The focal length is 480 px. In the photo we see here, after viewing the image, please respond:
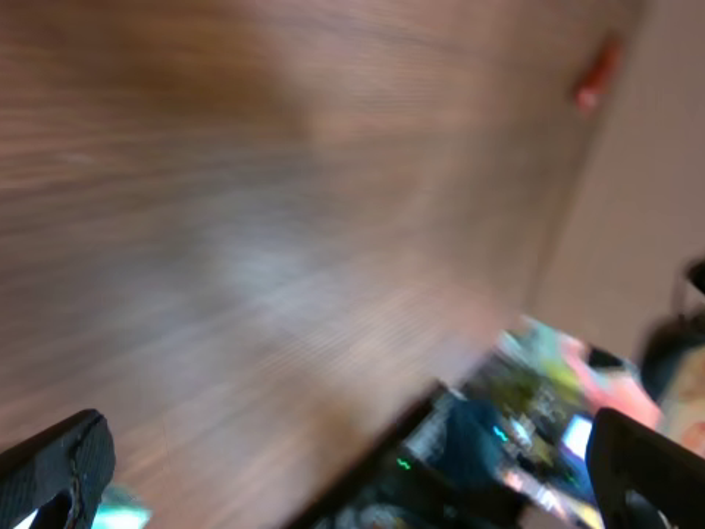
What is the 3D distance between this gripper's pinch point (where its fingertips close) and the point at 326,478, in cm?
37.6

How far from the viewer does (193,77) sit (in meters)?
0.171

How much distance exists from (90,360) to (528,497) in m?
0.440

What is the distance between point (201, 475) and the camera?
0.277m

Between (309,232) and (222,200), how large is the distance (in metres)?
0.067

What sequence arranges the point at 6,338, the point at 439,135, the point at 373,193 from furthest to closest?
the point at 439,135, the point at 373,193, the point at 6,338

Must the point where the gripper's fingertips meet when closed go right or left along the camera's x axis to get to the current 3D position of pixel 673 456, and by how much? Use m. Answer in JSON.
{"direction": "right", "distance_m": 0.050}

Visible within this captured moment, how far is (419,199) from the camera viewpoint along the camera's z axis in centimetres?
35.1

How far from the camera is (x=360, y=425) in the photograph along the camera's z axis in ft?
1.465

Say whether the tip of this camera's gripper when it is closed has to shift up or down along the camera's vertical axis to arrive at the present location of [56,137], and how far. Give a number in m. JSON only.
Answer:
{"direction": "up", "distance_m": 0.073}

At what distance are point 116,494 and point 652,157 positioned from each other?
30.97 inches

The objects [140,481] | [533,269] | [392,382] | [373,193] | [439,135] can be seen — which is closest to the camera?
[140,481]

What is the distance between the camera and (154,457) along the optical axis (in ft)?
0.785

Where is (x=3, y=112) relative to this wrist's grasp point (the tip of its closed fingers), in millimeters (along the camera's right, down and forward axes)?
(-95, -76, 36)

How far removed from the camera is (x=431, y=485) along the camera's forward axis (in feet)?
1.616

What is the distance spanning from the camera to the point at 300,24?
0.655 ft

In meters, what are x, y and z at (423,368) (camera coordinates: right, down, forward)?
(0.078, 0.114, 0.524)

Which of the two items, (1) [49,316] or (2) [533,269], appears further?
(2) [533,269]

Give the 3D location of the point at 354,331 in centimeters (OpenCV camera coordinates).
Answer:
(0.2, 5.0, 35.7)

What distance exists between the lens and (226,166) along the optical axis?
200 mm

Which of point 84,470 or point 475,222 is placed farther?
point 475,222

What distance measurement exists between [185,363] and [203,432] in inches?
2.24

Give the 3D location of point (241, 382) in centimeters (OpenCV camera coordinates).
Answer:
(-6.3, 6.7, 27.0)

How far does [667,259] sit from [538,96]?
0.437 meters

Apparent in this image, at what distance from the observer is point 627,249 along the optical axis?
757 mm

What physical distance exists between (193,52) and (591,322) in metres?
0.823

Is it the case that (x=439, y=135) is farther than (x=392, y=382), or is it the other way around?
(x=392, y=382)
